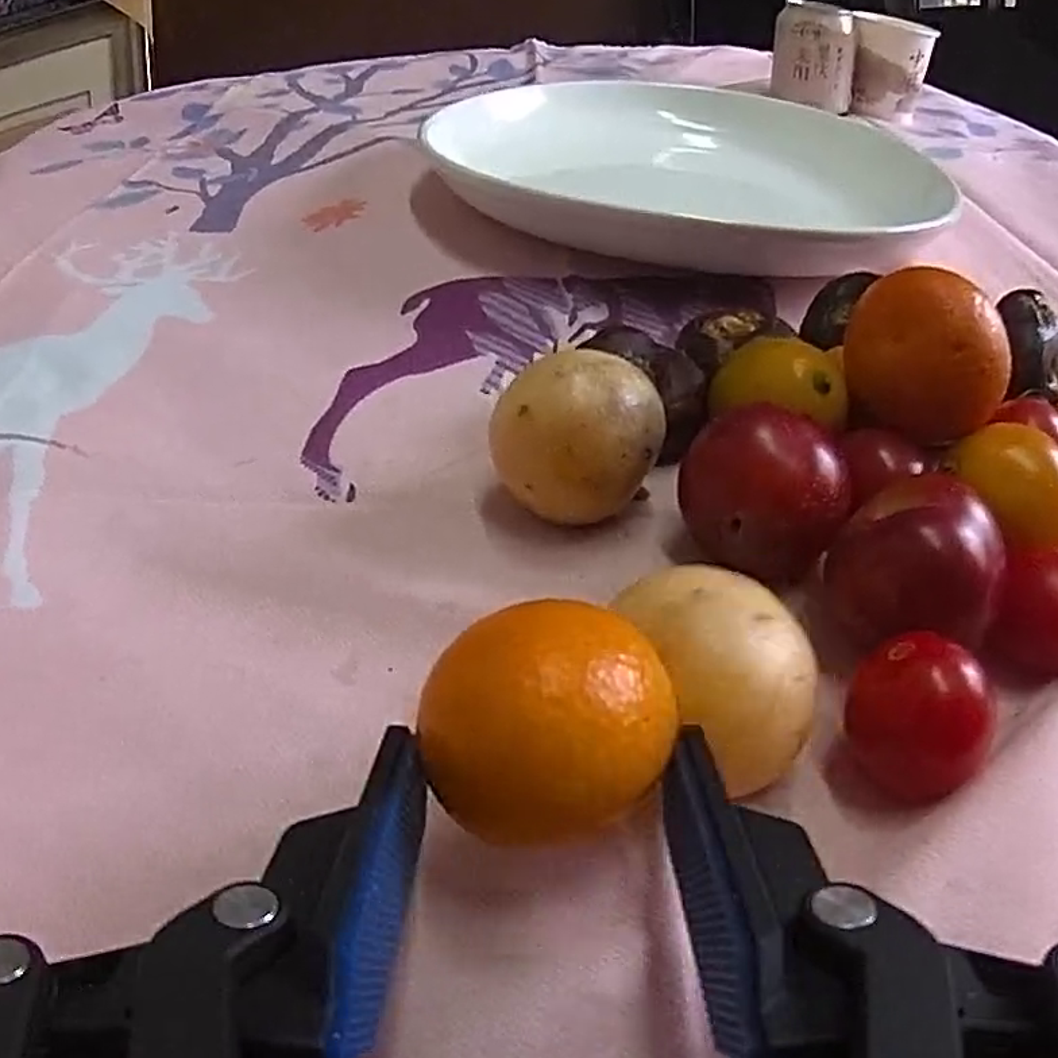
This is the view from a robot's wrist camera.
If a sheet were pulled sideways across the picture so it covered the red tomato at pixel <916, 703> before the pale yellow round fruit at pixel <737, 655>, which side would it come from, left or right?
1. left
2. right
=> 2
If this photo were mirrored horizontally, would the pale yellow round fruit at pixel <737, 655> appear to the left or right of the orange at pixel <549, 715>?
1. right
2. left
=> 2
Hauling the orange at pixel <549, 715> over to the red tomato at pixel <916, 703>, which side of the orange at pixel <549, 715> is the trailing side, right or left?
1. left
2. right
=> 1
